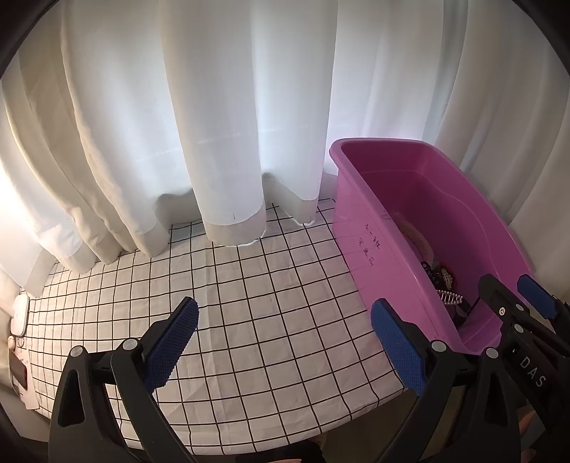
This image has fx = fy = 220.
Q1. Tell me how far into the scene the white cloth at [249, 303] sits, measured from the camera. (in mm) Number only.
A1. 352

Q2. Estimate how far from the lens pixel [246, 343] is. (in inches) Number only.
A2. 12

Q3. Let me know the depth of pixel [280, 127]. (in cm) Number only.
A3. 33

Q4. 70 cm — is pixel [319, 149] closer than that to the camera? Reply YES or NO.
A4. YES

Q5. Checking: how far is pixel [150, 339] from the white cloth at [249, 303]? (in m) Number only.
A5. 0.29

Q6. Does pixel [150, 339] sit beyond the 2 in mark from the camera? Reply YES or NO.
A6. YES

